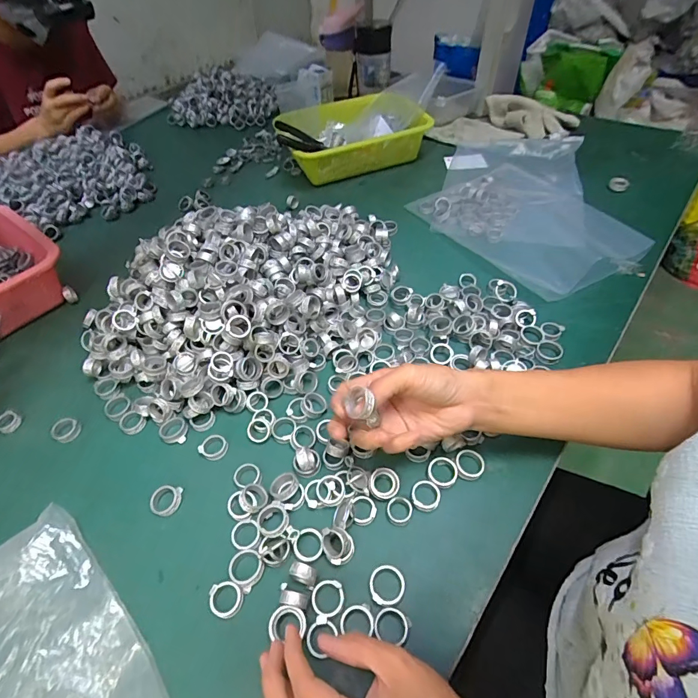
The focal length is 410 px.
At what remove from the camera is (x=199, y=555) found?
14.17 inches

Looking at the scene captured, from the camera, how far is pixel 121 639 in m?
0.315

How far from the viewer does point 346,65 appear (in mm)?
918

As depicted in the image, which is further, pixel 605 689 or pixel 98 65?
pixel 98 65

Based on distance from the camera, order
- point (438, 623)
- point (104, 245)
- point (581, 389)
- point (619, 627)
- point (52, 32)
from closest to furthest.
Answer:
point (619, 627) → point (438, 623) → point (581, 389) → point (104, 245) → point (52, 32)

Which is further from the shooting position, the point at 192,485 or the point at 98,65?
the point at 98,65

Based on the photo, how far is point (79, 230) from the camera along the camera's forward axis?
706 millimetres

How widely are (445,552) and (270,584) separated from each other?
148 millimetres

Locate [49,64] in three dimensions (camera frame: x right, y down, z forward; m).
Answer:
(-0.703, -0.667, 0.957)

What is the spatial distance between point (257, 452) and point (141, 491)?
0.380 feet

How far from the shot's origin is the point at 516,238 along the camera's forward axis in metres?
0.611

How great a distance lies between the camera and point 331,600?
321mm

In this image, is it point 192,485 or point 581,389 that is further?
point 192,485

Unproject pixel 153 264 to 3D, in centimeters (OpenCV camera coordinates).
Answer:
(-24.2, -10.4, 50.5)

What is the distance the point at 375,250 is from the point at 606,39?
1551 millimetres

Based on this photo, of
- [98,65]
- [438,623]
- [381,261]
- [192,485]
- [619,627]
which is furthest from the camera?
[98,65]

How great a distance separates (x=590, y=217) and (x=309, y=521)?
1.898 ft

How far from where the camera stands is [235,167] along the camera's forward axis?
836 mm

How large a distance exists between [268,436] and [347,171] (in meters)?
0.546

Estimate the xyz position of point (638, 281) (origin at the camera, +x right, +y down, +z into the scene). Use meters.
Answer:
(0.383, -0.089, 0.540)

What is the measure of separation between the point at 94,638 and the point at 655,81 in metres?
1.965

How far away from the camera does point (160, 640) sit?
316mm

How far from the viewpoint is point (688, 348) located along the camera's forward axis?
1.329 meters
